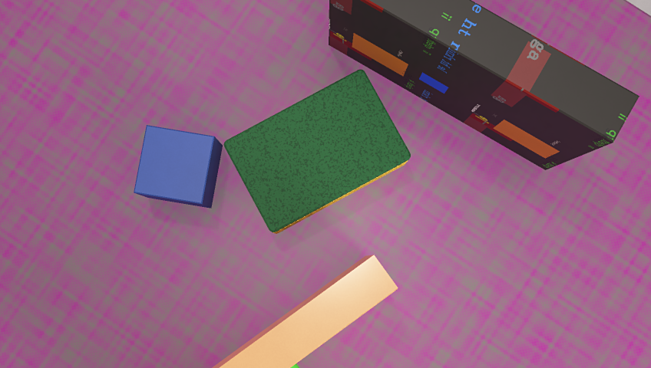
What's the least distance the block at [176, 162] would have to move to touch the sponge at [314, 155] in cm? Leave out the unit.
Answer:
0.5
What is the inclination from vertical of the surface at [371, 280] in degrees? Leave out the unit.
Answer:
90
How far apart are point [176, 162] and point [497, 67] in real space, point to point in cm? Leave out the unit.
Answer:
18.6
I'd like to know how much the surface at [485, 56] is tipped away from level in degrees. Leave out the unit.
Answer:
0
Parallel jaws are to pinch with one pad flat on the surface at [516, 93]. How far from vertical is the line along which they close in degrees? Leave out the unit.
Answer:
90
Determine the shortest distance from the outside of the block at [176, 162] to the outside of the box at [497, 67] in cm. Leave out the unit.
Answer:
9.0
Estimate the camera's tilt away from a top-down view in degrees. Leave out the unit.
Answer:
5
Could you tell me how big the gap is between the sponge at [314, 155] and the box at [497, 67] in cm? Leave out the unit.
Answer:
0.9
